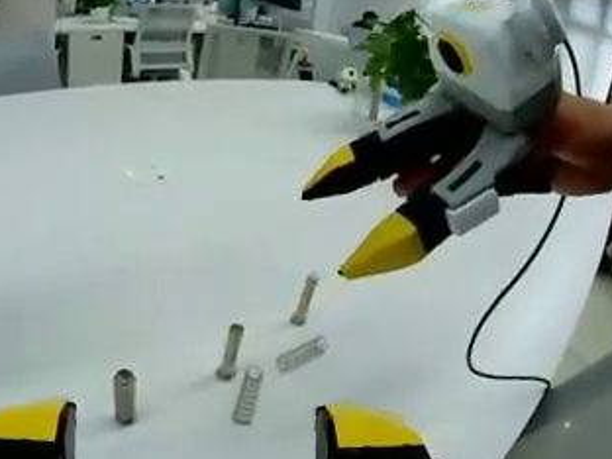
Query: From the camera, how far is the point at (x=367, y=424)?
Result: The camera is 9.6 cm from the point at (x=367, y=424).
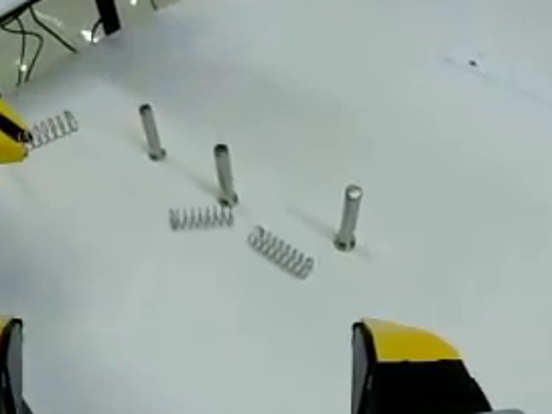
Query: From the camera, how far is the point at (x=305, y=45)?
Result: The camera is 53.8 cm from the point at (x=305, y=45).
